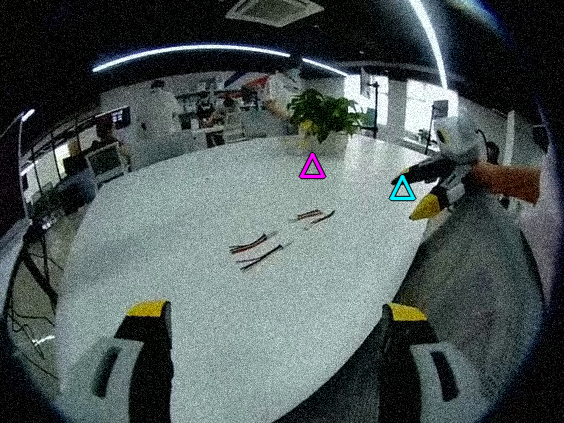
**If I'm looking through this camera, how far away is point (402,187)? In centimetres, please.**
53 centimetres

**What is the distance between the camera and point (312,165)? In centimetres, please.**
69 centimetres

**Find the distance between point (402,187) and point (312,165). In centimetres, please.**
35 centimetres

